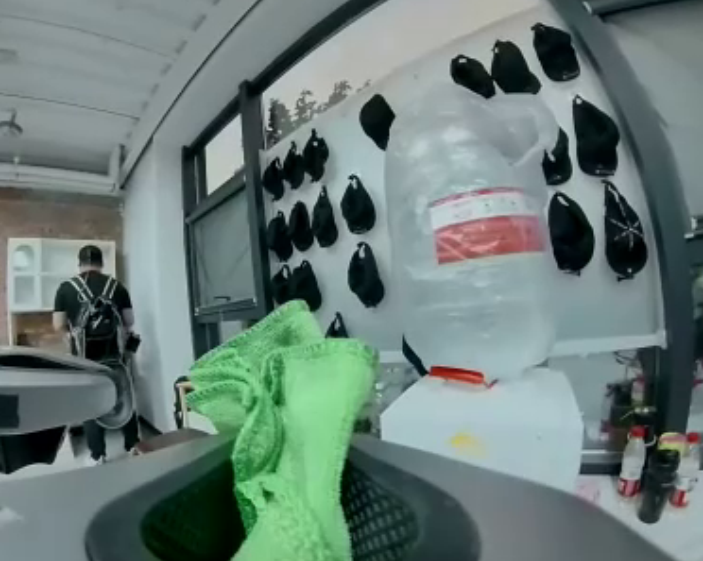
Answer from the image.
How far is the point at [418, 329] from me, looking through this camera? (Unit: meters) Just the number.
0.50
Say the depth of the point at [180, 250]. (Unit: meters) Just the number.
2.02
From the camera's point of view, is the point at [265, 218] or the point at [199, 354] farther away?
point at [199, 354]
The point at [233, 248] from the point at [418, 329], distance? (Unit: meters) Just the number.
1.52
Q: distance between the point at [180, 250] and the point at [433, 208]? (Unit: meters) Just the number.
2.18
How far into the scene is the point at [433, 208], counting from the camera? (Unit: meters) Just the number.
0.45
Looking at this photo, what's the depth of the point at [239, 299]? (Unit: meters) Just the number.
1.67
